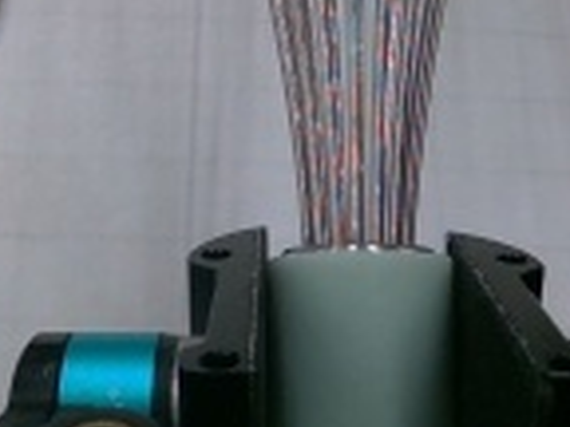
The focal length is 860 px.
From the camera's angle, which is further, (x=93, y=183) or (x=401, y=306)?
(x=93, y=183)

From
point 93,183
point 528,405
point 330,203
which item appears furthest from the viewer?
point 93,183

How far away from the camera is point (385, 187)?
95 millimetres

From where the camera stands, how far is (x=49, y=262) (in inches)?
7.43

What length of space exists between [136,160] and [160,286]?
0.032 meters

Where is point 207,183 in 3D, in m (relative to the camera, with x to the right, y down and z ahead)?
(-0.018, -0.007, 0.199)

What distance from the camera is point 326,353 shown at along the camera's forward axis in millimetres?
85

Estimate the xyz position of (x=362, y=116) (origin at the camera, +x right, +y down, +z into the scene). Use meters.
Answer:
(0.009, -0.011, 0.098)

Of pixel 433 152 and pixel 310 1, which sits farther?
pixel 433 152

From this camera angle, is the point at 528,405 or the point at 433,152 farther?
the point at 433,152

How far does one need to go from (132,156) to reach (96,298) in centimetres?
3.5

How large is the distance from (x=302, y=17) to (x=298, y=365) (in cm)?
3.9

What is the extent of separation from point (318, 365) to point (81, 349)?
24mm

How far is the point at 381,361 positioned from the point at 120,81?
5.51 inches

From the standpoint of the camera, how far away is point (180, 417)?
0.076 meters

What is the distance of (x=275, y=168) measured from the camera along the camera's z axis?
203 mm

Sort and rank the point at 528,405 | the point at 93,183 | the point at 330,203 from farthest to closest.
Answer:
the point at 93,183
the point at 330,203
the point at 528,405

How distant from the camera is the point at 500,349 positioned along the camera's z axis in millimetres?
81

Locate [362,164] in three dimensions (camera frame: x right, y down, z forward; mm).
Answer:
(9, -5, 97)

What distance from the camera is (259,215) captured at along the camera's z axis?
19.7 centimetres

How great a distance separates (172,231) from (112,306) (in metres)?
0.022

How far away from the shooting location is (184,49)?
0.213 meters

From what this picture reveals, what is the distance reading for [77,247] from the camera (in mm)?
191
